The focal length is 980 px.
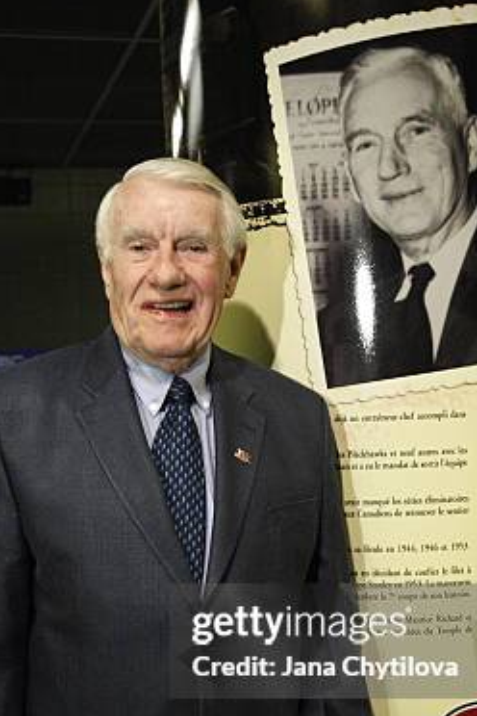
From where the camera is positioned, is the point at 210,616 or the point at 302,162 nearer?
the point at 210,616

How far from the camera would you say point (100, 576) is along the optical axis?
125 cm

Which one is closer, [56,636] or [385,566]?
[56,636]

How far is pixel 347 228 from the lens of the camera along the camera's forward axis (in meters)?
1.55

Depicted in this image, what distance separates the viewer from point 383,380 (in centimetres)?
153

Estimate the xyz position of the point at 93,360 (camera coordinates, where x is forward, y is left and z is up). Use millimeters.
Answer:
(1360, 200, -5)

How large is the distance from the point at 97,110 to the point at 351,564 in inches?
215

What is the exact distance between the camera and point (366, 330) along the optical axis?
1.54 m

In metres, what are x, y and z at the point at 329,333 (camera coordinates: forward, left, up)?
(1.56, -0.14, 0.04)

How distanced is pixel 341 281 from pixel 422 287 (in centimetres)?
13

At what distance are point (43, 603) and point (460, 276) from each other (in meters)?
0.79

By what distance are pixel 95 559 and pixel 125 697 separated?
187mm

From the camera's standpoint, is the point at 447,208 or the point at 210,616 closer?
the point at 210,616

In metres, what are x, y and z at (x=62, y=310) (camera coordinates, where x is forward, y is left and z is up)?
(8.47, 1.50, 0.40)

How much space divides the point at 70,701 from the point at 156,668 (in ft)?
0.41

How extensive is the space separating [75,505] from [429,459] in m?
0.57

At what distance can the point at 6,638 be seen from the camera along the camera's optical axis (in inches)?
49.9

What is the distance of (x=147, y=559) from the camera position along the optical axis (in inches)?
49.5

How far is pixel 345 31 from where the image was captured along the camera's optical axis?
1549mm

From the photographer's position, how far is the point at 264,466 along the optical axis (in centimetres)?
136

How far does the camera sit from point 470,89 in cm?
153
